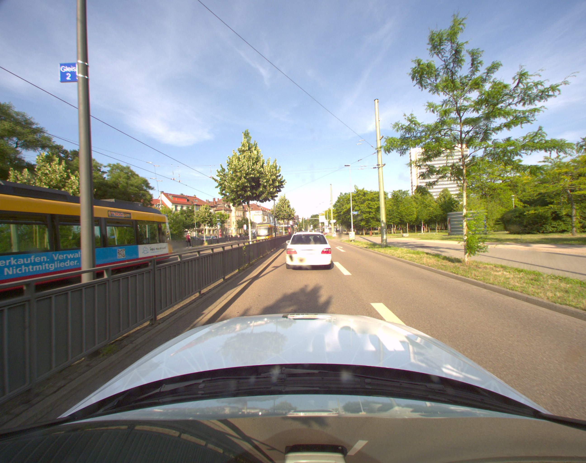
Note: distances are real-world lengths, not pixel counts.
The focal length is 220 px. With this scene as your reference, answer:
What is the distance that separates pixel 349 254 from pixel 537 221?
2145 cm

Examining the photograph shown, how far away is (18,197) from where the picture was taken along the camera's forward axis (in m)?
6.63

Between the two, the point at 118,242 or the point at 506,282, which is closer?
the point at 506,282

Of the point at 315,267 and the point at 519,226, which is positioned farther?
the point at 519,226

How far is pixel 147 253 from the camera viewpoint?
11718 mm

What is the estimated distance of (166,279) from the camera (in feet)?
11.6

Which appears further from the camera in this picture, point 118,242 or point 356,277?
point 118,242

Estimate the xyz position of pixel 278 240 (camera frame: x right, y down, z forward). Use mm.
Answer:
(-1602, 889, 18949)

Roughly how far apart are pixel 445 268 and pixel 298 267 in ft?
16.9

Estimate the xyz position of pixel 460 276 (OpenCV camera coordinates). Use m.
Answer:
(4.73, 1.33, 6.33)

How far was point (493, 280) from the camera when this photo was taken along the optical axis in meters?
5.51

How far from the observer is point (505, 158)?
23.6 feet

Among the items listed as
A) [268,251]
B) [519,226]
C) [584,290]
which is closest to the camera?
[584,290]

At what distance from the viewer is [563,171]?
15680mm

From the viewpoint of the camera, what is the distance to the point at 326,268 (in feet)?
26.5

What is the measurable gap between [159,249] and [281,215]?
59.1 ft

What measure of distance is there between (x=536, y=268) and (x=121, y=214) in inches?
624

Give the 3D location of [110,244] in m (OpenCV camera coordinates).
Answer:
(-8.18, 0.63, 9.62)

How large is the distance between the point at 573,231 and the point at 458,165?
1793 cm

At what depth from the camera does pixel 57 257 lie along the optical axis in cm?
744

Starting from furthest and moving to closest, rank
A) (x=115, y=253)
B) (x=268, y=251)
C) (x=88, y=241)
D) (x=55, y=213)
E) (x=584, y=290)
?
(x=268, y=251)
(x=115, y=253)
(x=55, y=213)
(x=584, y=290)
(x=88, y=241)

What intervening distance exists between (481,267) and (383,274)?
3.00m

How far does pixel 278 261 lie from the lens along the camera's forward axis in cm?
1094
